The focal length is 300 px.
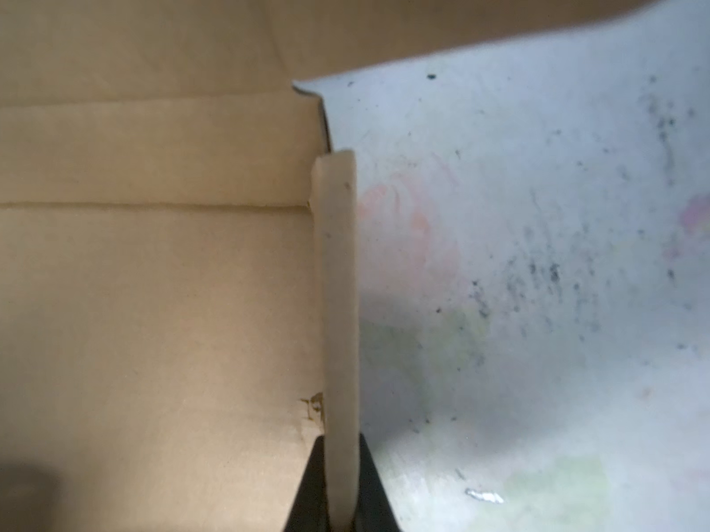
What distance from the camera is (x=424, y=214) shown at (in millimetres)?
107

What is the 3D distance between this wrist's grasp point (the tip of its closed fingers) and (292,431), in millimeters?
29

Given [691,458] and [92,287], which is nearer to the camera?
[691,458]

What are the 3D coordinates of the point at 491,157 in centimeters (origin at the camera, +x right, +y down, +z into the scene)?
(4.4, -3.3, 10.3)

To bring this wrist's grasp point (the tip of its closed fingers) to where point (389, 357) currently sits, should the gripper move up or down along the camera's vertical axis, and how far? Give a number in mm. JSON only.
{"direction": "up", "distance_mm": 22}

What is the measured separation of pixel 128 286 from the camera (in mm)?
117

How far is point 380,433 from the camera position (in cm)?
11.2

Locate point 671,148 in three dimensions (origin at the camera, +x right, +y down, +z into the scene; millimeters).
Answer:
(90, -32, 93)

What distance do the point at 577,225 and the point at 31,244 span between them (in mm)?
208

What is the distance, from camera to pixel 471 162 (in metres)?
0.104

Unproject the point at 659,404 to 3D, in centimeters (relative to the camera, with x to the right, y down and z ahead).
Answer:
(9.2, 3.9, 9.5)

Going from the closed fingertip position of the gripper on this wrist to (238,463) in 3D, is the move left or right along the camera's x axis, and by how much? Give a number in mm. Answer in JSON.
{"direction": "left", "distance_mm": 40}

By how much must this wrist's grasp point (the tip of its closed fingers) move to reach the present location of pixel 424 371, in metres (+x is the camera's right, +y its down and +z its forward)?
(0.032, -0.019, 0.016)

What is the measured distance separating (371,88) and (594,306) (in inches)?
3.89

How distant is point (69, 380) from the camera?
121mm

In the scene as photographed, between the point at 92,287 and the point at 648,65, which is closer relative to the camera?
the point at 648,65

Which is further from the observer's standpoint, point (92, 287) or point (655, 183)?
point (92, 287)

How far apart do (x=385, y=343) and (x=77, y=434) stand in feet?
0.463

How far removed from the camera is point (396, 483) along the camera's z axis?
11.1cm

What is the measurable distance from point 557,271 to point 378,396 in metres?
0.072

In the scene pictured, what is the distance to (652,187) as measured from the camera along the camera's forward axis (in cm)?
9.4

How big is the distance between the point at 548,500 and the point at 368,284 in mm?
90

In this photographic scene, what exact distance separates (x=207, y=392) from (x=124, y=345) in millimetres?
41

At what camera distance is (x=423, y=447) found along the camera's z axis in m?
0.109

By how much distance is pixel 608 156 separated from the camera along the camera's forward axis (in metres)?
0.096
